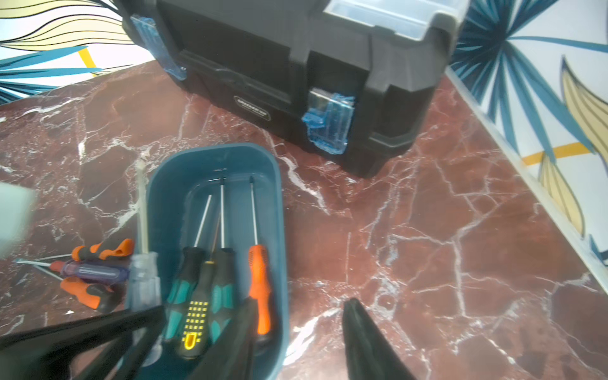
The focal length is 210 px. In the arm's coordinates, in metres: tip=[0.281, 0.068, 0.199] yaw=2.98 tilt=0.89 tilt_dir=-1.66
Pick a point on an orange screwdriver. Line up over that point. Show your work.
Orange screwdriver: pixel (260, 290)
Where the gripper would land: (312, 298)
Gap right in the image: about -0.059 m
Gap up in the image: about 0.008 m
Image right, in the arm's axes = (cos(yaw), sin(yaw)) = (cos(2.98), sin(2.98)) = (-0.987, 0.161)
Image up, in the arm's axes = (-sin(yaw), cos(yaw)) = (-0.161, -0.987)
Move = gap right * image right + gap up * image up = -0.059 * (-0.987, 0.161) + 0.008 * (-0.161, -0.987) = (0.057, -0.017) m
New position = tip + move = (0.281, 0.068) + (0.057, -0.017) = (0.338, 0.051) m
Distance to move = sqrt(0.057^2 + (-0.017)^2) = 0.059 m
Lined up before moving (within 0.02 m)? 0.059 >= 0.02, so no
